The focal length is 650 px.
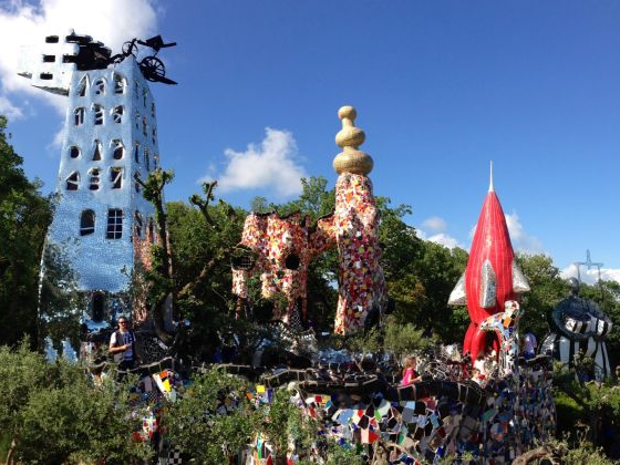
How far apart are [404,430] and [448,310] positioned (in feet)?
63.3

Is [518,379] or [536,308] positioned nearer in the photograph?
[518,379]

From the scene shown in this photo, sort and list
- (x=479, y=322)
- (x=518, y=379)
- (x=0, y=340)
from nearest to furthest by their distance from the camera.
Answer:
(x=518, y=379) < (x=479, y=322) < (x=0, y=340)

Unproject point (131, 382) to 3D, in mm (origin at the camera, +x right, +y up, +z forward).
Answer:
(-1896, -1591, 6928)

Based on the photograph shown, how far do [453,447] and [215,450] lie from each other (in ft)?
9.37

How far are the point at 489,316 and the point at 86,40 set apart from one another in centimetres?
1230

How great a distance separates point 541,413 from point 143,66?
517 inches

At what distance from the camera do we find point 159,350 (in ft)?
36.9

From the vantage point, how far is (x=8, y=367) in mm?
9028

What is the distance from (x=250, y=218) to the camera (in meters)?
14.4

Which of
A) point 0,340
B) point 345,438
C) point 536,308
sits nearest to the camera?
point 345,438

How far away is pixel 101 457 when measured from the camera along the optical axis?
22.0 ft

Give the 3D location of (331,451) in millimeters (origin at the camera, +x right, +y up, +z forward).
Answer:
(208, -2109, 6301)

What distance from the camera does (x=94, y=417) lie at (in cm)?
663

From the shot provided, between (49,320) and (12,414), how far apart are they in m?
6.91

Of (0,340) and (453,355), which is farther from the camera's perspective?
(0,340)

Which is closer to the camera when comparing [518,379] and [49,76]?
[518,379]

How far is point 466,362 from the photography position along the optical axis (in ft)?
40.2

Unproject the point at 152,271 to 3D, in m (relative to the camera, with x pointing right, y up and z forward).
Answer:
(-3.13, -0.78, 12.94)

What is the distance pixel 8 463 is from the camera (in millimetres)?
8317

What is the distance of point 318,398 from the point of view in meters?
7.14

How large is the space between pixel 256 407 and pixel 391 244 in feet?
54.1

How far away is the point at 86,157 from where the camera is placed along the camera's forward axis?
626 inches
